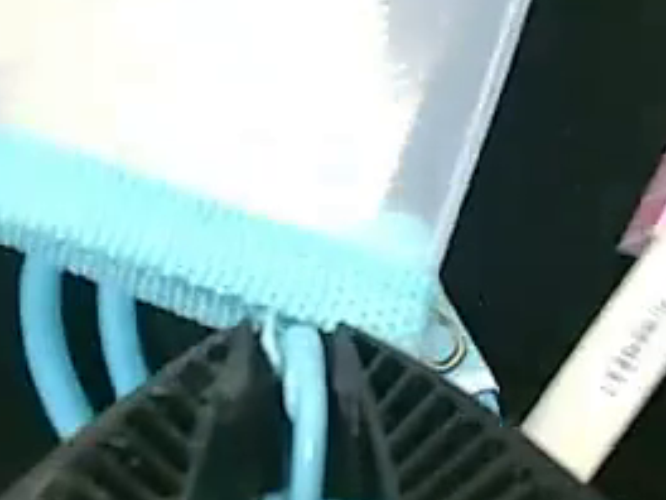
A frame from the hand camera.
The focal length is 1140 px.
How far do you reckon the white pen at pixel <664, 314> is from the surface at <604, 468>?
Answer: 30mm
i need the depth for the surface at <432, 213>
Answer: 181mm
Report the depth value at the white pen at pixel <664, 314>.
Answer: 172mm
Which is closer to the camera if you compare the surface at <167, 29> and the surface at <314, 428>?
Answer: the surface at <314, 428>
